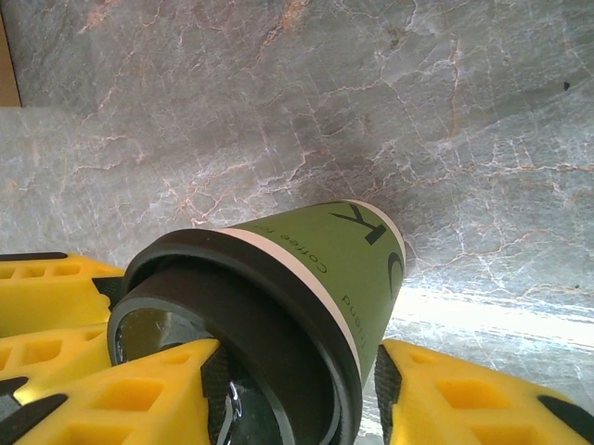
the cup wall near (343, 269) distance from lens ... 12.0 centimetres.
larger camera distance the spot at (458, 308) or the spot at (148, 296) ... The spot at (458, 308).
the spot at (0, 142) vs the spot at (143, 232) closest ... The spot at (143, 232).
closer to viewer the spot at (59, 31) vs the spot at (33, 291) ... The spot at (33, 291).
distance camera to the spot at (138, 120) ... 26.4 centimetres.
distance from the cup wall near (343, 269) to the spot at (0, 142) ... 43.0 centimetres.
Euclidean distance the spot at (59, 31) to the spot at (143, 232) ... 16.9 centimetres.
